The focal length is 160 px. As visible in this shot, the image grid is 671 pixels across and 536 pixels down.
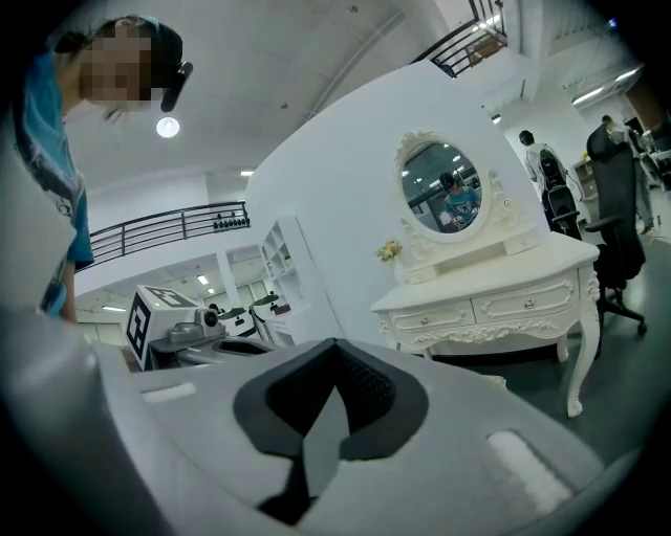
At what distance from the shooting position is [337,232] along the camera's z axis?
1.445 m

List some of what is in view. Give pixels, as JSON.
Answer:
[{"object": "table", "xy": [492, 285]}]

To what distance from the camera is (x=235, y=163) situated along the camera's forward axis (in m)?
3.514

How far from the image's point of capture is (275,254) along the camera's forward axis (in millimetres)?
2101

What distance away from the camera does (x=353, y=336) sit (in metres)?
1.651

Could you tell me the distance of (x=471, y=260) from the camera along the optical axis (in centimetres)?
67.0

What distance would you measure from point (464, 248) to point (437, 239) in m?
0.165

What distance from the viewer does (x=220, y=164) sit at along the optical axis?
3297mm

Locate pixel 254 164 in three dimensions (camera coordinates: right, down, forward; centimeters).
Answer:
(-233.8, -282.3, 380.8)

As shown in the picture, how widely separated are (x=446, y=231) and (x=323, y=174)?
1154mm

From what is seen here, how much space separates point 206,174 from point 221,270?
2.881 m

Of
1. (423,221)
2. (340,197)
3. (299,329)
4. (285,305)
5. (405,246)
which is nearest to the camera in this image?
(423,221)

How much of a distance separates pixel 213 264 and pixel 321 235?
323.0 centimetres

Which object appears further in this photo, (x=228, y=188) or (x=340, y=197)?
(x=228, y=188)

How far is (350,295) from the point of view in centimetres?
152.8

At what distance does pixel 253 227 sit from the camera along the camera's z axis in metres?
3.095

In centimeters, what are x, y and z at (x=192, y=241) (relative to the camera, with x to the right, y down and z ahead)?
(-282.4, -43.6, 247.2)

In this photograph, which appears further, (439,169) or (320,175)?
(320,175)
